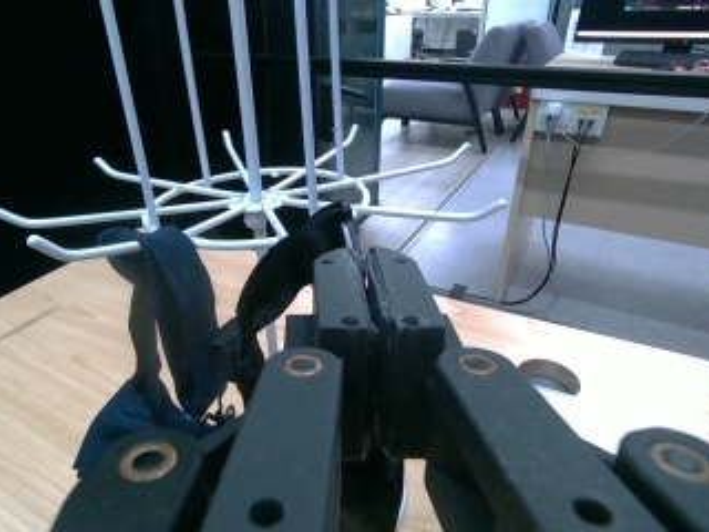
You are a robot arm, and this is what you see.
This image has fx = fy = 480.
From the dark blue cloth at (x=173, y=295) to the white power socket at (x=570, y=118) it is 1359 millimeters.
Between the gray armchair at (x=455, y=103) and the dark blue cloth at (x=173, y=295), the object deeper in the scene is the gray armchair.
